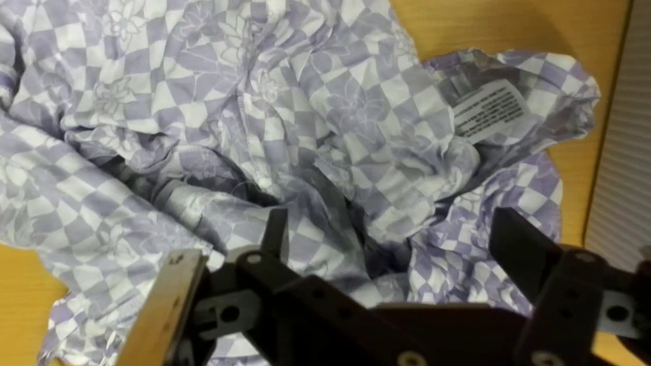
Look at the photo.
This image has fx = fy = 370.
So how far away from us is the cloth located at (x=351, y=107) in this picture?
A. 171.7 centimeters
B. 40.5 centimeters
C. 19.7 centimeters
D. 83.4 centimeters
-> C
Depth to point (x=621, y=119), please.
A. 15.0 centimeters
B. 22.2 centimeters
-> B
What's the distance to point (x=345, y=121) from the camera position?
A. 39.0 centimeters
B. 19.5 centimeters
-> B
How far from the camera would you say point (x=26, y=298) is?
A. 27.4 centimeters
B. 14.9 centimeters
-> A
Quick one: depth of point (x=143, y=160)?
A. 21.6 centimeters
B. 44.6 centimeters
-> A
need distance point (x=285, y=272) to the cloth located at (x=351, y=107)
A. 5.6 centimeters
B. 2.7 centimeters
C. 23.5 centimeters
D. 11.4 centimeters
-> D
